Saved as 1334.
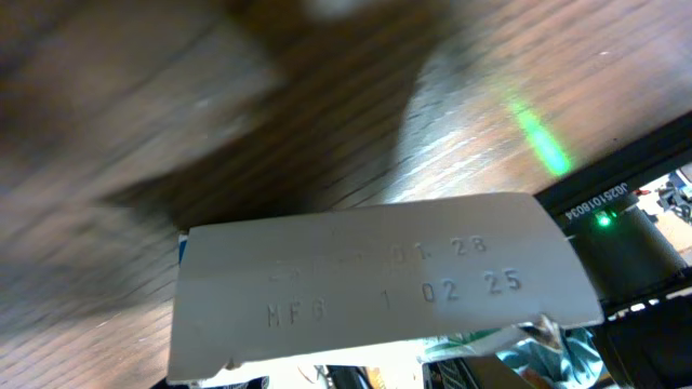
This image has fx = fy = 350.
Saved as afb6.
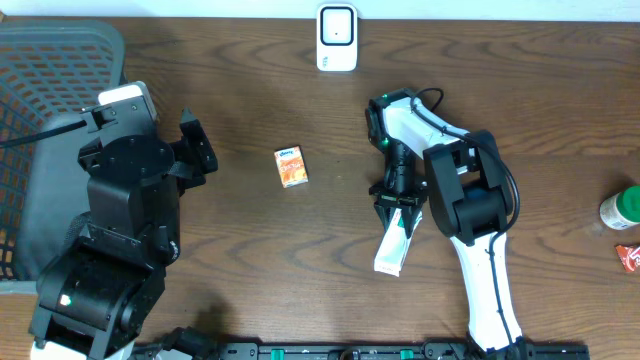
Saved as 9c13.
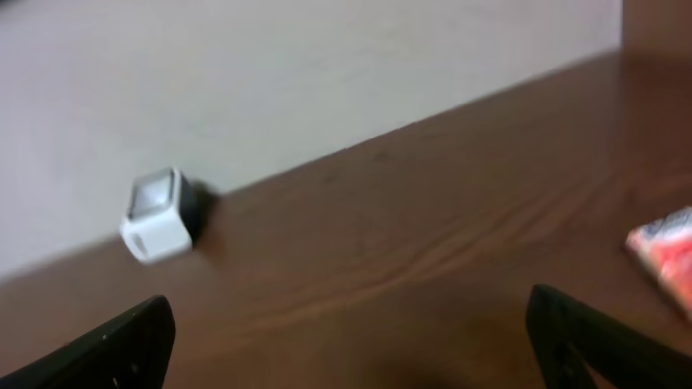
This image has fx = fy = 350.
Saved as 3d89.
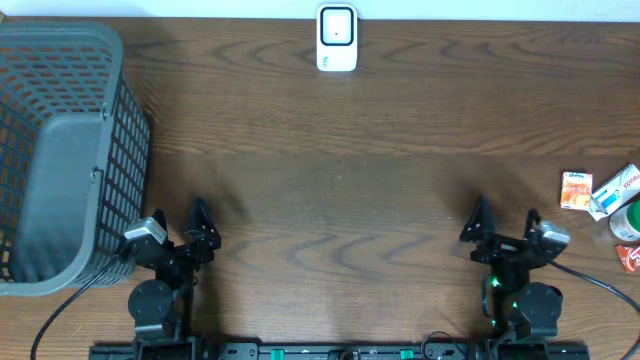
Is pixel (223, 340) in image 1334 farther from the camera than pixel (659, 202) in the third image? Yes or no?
No
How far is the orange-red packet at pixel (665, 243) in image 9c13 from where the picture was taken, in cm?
Approx. 24.4 centimeters
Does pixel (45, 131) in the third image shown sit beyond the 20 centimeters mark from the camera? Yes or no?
Yes
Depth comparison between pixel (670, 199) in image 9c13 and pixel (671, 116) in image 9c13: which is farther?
Pixel (671, 116) in image 9c13
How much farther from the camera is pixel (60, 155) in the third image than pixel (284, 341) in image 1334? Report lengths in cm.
49.6 centimeters
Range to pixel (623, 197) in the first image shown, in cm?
Approx. 24.5 centimeters
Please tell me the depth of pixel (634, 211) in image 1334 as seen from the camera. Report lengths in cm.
Approx. 24.4 centimeters
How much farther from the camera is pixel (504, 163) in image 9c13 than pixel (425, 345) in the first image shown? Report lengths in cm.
36.1 centimeters
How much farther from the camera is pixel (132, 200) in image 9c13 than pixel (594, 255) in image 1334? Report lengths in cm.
26.6 centimeters
